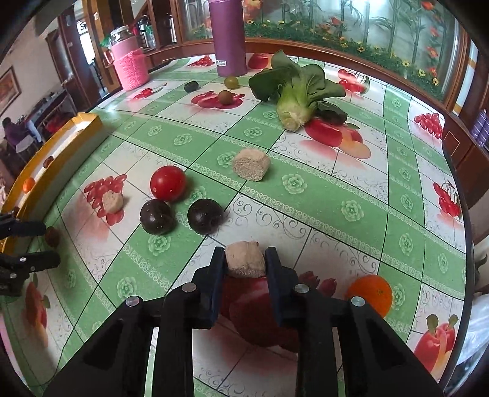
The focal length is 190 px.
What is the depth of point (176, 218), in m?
0.148
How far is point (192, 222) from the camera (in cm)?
13.0
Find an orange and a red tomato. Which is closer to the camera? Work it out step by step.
Orange: at (371, 293), depth ~ 8.3 cm
Red tomato: at (167, 183), depth ~ 13.6 cm
Compare the depths: 8.3 < 13.6
Closer to the camera: orange
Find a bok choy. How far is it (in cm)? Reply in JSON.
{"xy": [298, 91], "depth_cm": 18.6}
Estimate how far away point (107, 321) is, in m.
0.049
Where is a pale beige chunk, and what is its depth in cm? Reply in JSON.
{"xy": [245, 259], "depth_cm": 10.6}
